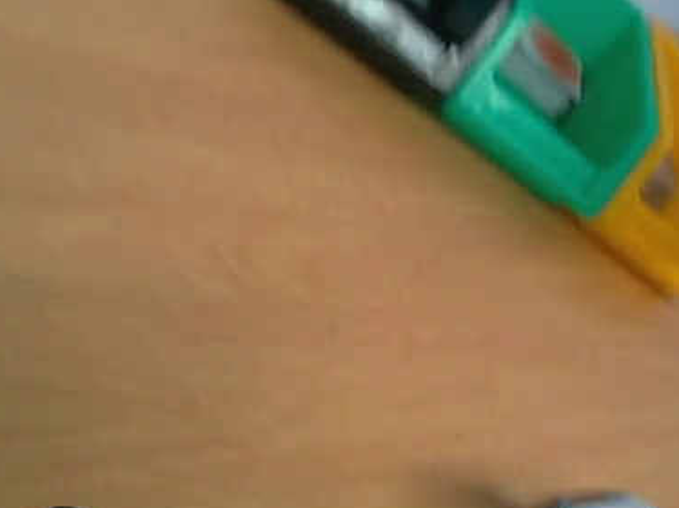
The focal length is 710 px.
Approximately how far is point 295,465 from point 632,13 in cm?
41.2

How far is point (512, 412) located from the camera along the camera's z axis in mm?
347

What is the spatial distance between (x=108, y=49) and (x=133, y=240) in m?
0.092

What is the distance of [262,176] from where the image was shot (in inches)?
12.98

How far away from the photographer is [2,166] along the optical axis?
10.35 inches

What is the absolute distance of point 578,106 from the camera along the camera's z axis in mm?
502

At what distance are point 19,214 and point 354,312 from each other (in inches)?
5.49

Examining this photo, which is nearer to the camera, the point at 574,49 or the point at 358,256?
the point at 358,256

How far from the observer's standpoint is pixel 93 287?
259 mm

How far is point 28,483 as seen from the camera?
8.53 inches

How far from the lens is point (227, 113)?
337 mm

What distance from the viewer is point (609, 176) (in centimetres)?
42.1

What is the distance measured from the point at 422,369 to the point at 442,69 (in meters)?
0.168

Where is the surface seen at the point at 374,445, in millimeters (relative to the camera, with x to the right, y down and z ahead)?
(15, 80, 292)

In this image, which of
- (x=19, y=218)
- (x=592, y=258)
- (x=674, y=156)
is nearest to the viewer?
(x=19, y=218)

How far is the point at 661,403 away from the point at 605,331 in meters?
0.059

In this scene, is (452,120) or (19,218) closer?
(19,218)

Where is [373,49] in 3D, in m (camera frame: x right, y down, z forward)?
(0.019, -0.111, 0.394)

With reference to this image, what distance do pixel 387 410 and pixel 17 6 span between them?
0.732ft

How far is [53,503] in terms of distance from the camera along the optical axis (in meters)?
0.217

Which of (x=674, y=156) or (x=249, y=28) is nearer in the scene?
(x=249, y=28)

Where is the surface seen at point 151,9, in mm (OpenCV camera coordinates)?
(-85, -112, 342)

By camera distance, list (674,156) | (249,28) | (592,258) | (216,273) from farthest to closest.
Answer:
(674,156), (592,258), (249,28), (216,273)
